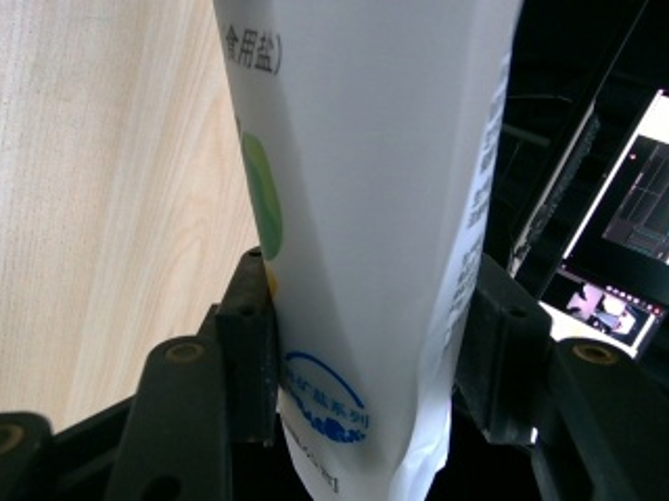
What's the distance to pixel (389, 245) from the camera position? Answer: About 2.6 inches
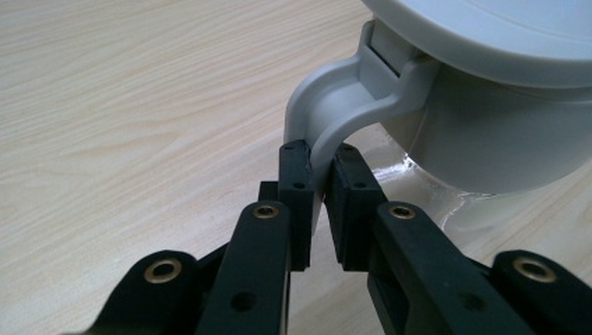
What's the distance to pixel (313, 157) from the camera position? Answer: About 4.0 inches
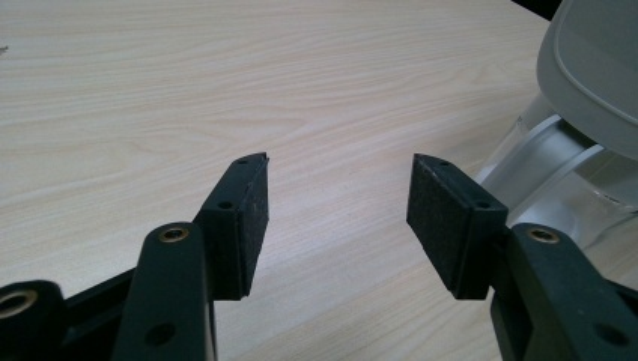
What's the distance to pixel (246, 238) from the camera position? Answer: About 3.2 inches
